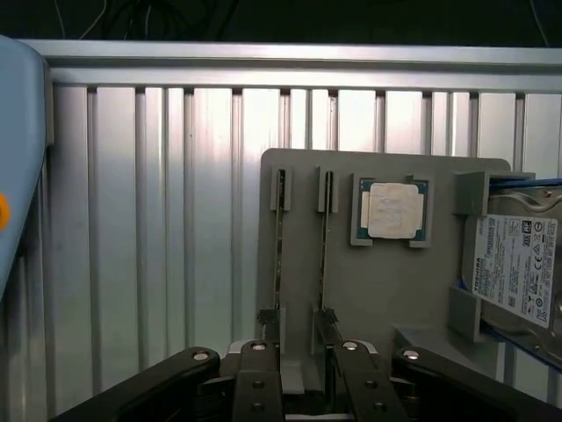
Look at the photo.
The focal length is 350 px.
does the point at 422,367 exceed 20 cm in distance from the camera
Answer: nope
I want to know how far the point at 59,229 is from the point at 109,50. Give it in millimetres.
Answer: 153 mm
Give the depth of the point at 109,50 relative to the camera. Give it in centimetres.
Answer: 28.1 cm
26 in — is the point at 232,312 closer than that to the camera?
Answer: yep
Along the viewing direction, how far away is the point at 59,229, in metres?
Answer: 0.287 m
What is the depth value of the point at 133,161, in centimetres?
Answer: 28.6 cm
